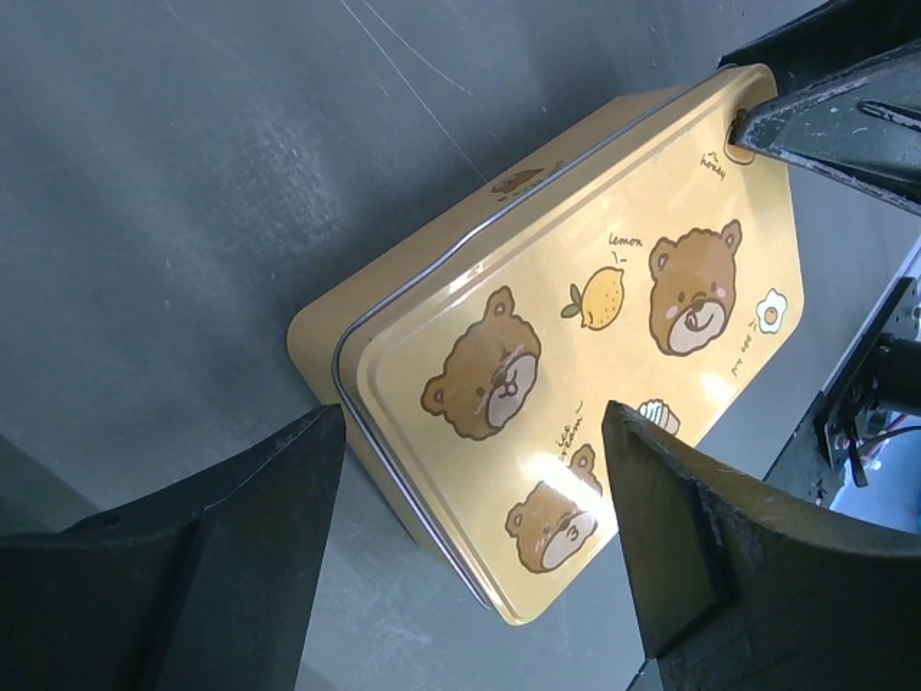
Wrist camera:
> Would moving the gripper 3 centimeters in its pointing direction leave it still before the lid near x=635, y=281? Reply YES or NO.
YES
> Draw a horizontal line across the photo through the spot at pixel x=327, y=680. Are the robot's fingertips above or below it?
above
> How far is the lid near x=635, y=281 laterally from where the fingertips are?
5.2 centimeters right
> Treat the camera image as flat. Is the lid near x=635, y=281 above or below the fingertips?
above
